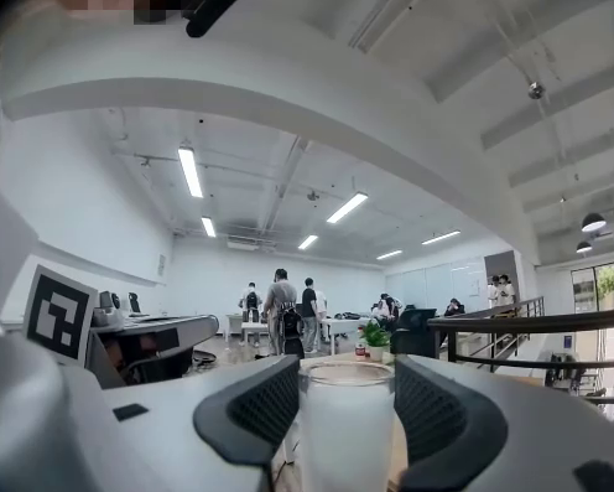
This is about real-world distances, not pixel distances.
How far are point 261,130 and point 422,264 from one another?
659.6 centimetres

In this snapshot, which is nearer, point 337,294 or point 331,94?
point 331,94

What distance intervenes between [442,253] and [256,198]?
20.171 feet

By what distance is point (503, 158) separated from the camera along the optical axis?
2309mm

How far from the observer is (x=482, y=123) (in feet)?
6.48

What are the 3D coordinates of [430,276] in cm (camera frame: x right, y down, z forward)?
(438.7, 105.7, 571.0)

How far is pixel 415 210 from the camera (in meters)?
4.75

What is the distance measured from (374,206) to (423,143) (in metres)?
3.60

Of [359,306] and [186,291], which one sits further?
[359,306]

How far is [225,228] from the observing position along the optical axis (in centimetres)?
614.6

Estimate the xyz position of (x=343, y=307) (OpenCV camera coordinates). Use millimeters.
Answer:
(1397, 2443, 6997)

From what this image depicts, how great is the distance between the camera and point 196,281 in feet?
19.55

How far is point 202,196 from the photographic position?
3.40 m

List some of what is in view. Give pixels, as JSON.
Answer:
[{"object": "cup", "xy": [347, 438]}]

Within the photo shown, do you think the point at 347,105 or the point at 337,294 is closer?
the point at 347,105

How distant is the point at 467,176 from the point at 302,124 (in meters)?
1.91

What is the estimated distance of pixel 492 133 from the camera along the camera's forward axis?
204.6 centimetres

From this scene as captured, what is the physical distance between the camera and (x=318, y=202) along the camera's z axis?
16.287 ft
